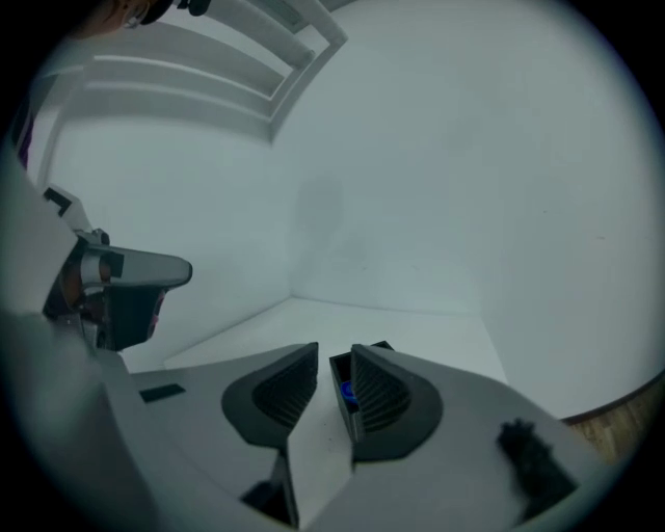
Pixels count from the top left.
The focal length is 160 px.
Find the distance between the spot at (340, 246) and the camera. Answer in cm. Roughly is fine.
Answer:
Depth: 58 centimetres.
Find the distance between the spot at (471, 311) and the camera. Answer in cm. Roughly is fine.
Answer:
Depth: 38 centimetres.
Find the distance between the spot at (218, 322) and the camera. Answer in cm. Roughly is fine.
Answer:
Depth: 51 centimetres.
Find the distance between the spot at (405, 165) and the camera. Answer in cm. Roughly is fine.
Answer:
Depth: 40 centimetres.
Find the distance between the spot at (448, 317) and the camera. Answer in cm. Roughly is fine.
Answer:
Depth: 41 centimetres.
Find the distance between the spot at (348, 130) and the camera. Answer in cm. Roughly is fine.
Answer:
Depth: 46 centimetres.
